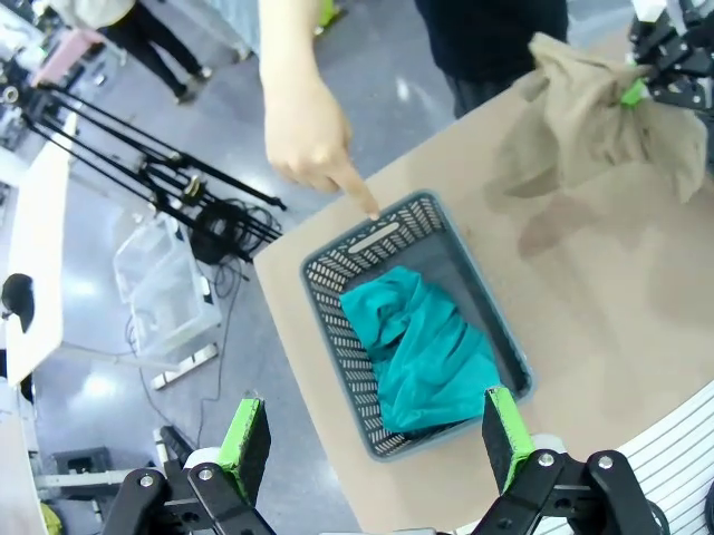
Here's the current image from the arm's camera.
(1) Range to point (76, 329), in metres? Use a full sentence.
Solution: Point (76, 329) is at a depth of 2.47 metres.
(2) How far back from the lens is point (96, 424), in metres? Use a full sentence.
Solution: The camera's distance to point (96, 424) comes out to 2.11 metres.
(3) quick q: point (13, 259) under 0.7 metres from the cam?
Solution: no
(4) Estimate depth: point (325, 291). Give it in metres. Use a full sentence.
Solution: The distance between the lens and point (325, 291) is 0.61 metres.
